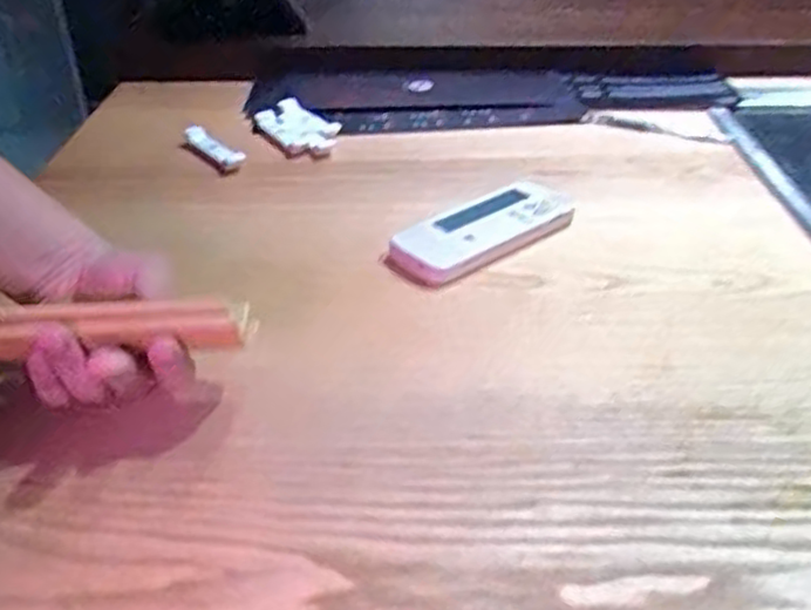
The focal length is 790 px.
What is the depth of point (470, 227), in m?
0.593
